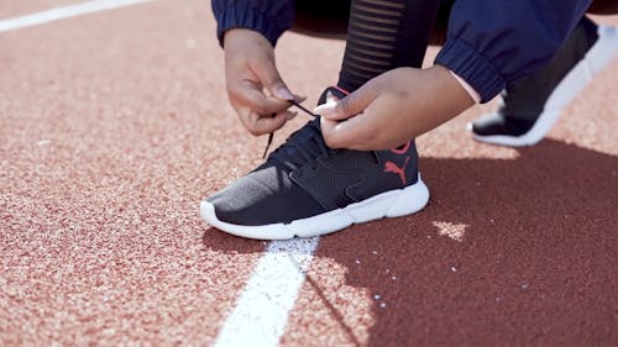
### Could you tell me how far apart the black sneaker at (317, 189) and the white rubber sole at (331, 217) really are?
Best guess: 3.8 centimetres.

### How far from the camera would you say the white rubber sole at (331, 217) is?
Somewhere near 144.8 centimetres.

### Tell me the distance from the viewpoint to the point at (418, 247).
The camera is 141.6 centimetres from the point at (418, 247).

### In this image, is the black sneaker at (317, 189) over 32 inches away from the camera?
Yes

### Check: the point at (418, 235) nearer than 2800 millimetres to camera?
Yes

